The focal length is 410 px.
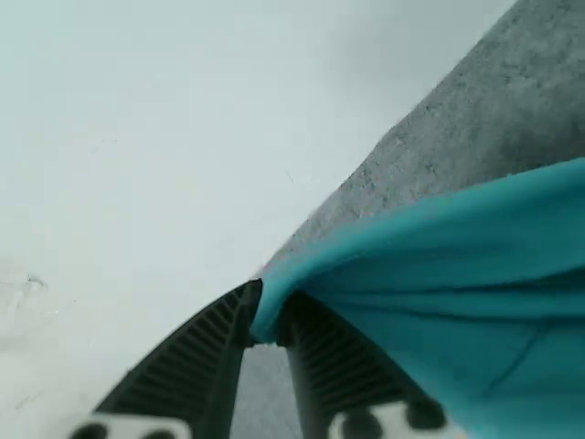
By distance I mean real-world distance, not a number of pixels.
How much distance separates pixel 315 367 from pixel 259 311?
32 millimetres

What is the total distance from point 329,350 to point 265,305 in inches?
1.14

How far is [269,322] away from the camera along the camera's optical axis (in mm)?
124

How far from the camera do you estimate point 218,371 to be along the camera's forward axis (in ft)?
0.31

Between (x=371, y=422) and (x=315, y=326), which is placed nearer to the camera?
(x=371, y=422)

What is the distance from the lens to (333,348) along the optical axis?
102 millimetres

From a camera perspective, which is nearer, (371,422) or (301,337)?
(371,422)

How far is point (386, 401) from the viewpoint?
0.277 feet

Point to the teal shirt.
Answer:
(439,293)

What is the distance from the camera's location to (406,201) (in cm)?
22.2

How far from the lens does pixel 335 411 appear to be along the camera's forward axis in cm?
8.3

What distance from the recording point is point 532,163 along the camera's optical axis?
0.19m

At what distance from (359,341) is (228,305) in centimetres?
3.9

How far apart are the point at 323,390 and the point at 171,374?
33 millimetres

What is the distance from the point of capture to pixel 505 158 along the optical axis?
0.20 m

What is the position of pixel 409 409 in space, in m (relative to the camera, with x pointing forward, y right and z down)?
(0.079, 0.023, 0.037)

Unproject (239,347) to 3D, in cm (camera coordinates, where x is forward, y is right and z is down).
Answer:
(11.0, -1.2, 3.5)
